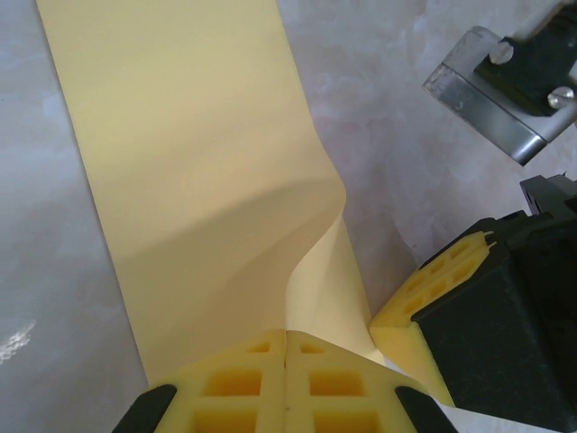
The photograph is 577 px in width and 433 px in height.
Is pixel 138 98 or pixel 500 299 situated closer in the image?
pixel 500 299

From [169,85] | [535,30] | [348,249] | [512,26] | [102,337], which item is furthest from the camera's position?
[512,26]

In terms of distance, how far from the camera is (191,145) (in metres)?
0.134

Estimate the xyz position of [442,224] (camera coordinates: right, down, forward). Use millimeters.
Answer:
(87, 3, 194)

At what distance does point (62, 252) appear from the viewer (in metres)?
0.109

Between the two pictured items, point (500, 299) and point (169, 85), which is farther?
point (169, 85)

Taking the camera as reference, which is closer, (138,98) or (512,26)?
(138,98)

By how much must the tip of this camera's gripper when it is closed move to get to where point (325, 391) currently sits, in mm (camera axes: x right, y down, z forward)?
(8, 1, -21)

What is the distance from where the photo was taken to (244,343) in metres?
0.082

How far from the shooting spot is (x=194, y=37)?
140mm

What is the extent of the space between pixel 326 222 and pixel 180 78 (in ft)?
0.275

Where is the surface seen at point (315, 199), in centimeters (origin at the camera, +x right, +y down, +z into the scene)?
(1.5, -0.9, 15.7)

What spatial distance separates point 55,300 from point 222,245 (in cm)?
5.6

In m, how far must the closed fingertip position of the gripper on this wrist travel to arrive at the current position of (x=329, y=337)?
0.060

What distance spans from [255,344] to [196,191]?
0.069 meters

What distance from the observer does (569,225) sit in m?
0.094

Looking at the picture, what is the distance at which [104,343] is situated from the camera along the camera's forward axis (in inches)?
4.35

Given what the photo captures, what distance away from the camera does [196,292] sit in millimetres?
126

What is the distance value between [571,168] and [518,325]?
0.804 feet

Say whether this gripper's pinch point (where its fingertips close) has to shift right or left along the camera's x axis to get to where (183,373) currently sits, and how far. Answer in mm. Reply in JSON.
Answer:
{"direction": "left", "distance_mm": 20}

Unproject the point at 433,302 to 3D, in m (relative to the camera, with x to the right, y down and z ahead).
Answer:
(0.049, 0.027, 0.114)

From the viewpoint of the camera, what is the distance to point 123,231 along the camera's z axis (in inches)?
4.65

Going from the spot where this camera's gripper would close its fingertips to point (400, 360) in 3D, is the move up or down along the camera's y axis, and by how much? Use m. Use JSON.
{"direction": "down", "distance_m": 0.020}

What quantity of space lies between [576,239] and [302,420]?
0.088m

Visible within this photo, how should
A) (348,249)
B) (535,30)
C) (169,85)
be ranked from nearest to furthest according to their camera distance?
1. (535,30)
2. (169,85)
3. (348,249)

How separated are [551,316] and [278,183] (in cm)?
10.2

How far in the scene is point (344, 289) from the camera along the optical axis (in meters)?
0.156
